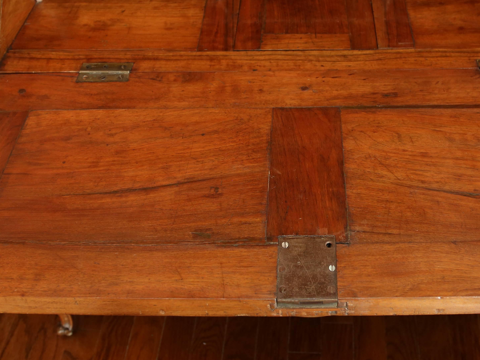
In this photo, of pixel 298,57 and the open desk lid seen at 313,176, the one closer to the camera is the open desk lid seen at 313,176.
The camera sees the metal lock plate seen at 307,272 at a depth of 89.9 cm.
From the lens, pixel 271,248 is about 92.3 cm away.
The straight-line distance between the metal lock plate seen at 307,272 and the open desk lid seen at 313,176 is 13.5 cm.
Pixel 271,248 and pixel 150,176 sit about 18.4 cm from each other.
